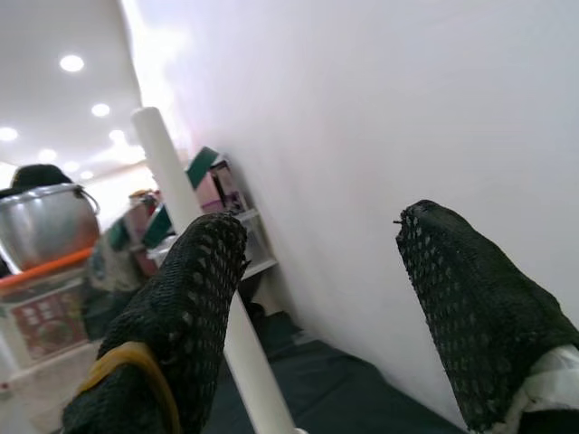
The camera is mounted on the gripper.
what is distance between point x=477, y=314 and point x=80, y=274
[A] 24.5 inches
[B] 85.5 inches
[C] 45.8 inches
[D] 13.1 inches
C

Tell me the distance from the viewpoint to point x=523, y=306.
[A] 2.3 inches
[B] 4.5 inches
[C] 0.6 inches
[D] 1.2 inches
A

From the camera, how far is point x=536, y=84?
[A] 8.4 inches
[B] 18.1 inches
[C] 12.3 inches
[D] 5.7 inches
A

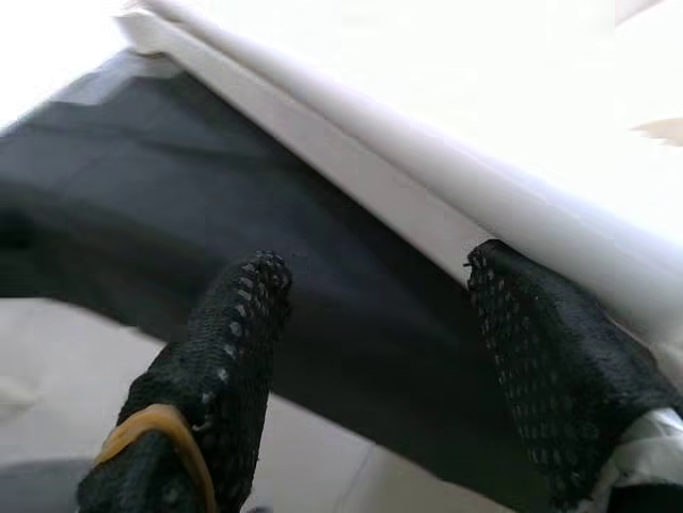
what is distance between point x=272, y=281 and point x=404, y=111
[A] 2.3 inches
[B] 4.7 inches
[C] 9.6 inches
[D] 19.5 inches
A

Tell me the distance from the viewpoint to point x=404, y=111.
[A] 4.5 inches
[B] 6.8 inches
A

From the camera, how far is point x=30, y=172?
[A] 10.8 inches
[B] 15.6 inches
A

